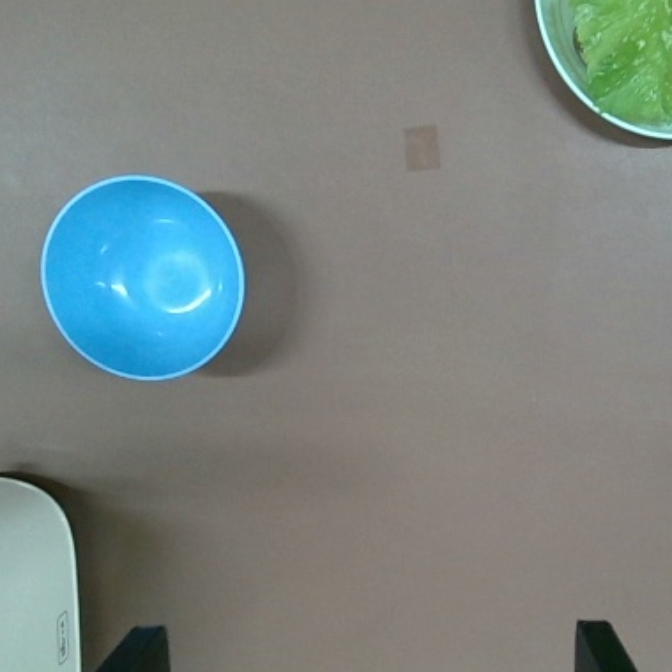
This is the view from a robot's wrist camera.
Please check if the blue bowl's width goes beyond 50 millimeters. Answer yes or no.
Yes.
How far away does the blue bowl sit from the point where this was shot, in millimeters?
About 492 millimeters.
